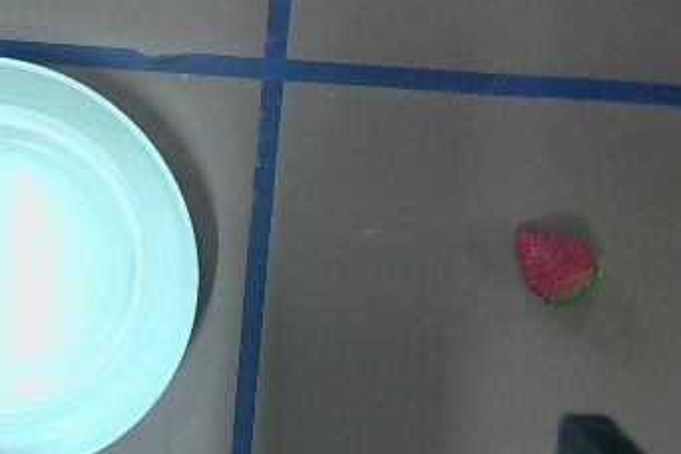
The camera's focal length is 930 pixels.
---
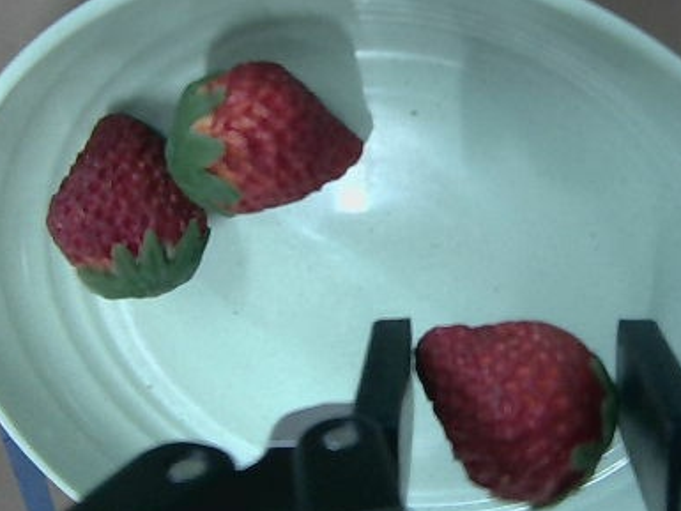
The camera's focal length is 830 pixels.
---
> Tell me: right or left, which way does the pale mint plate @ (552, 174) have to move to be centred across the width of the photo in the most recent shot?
left
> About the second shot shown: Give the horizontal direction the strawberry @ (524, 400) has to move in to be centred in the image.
left
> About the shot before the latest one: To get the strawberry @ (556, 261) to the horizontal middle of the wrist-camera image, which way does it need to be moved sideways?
left
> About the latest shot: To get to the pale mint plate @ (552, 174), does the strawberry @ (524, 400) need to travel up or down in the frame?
up
